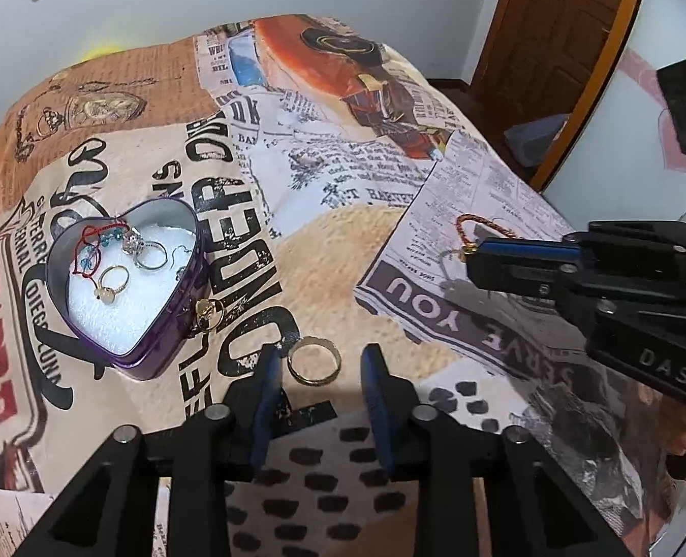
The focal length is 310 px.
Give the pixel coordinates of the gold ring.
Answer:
(313, 361)

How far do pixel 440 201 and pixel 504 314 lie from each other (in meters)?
0.12

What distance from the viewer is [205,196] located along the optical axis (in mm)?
199

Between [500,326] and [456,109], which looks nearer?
[500,326]

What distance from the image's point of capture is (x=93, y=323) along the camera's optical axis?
4.84 inches

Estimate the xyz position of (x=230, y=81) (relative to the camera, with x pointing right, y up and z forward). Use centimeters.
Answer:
(-18.2, 33.1, 42.3)

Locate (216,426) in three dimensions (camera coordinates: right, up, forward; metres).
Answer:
(-0.032, -0.039, 0.069)

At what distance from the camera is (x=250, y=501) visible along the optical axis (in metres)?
0.09

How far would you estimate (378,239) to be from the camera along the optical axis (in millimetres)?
183

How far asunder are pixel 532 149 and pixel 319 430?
5.442 feet

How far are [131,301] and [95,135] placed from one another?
23.6 centimetres

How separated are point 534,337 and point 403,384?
0.369 feet

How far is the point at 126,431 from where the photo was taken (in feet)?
0.20

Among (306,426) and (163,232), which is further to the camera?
(163,232)

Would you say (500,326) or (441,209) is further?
(441,209)

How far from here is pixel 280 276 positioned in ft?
0.52

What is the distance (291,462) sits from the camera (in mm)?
100

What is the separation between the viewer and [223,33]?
464 mm
